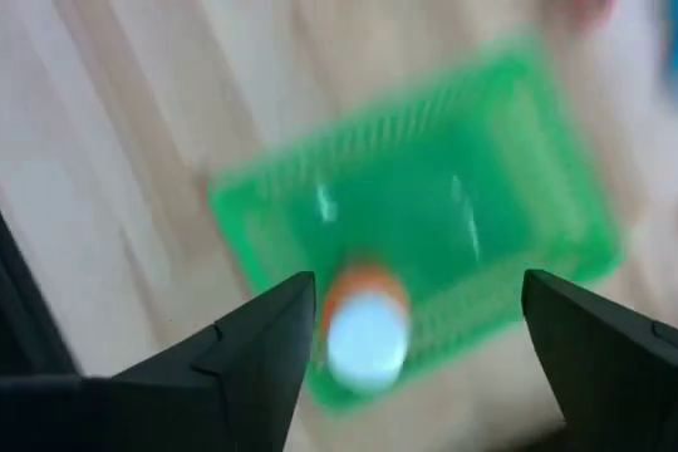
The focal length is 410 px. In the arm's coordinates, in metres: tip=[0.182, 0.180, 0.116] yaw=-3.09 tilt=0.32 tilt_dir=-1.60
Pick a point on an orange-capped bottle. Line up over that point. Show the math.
Orange-capped bottle: pixel (365, 329)
Going straight down, the gripper lands at: (401, 249)
Offset right in the image: about -0.018 m
Offset up in the image: about -0.018 m
Image right, in the arm's axes = (cos(yaw), sin(yaw)) = (cos(-3.09), sin(-3.09)) = (-0.999, -0.052)
Image up, in the arm's axes = (-sin(yaw), cos(yaw)) = (0.052, -0.999)
Move = offset right * image right + offset up * image up = -0.018 * (-0.999, -0.052) + (-0.018) * (0.052, -0.999) = (0.017, 0.019) m
Goal = tip + move = (0.182, 0.180) + (0.017, 0.019) = (0.199, 0.199) m
Length of the move = sqrt(0.017^2 + 0.019^2) = 0.025 m
Lined up already (within 0.02 m)? 0.025 >= 0.02, so no
